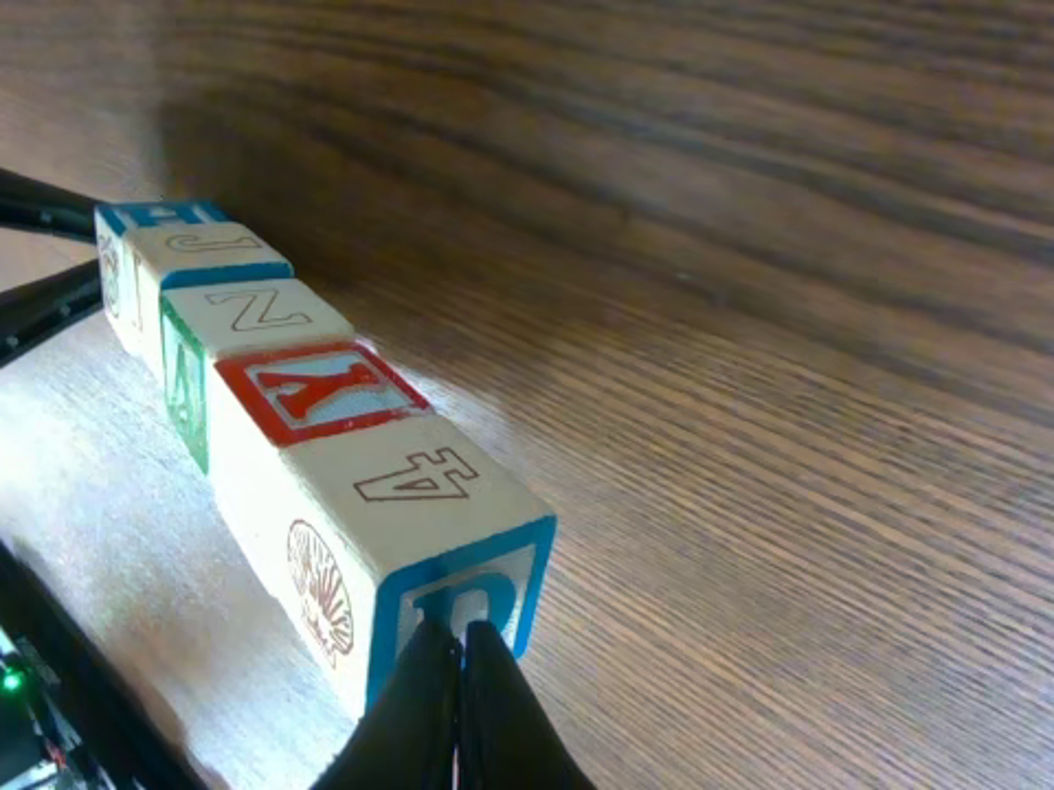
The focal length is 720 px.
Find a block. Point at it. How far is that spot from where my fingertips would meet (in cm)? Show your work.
Where the fingertips would meet: at (449, 654), depth ≈ 9.5 cm
Block: at (172, 244), depth ≈ 16.2 cm
Ahead = object depth − fingertip depth = 16.2 − 9.5 = 6.7 cm
Right of the fingertips ≈ -6.3 cm
Down from the fingertips ≈ -6.9 cm
Distance = √(ahead² + right² + down²) = √(6.7² + (-6.3)² + (-6.9)²) = 11.5 cm
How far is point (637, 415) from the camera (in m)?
0.130
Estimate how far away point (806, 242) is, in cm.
10.4
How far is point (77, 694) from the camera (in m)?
0.394
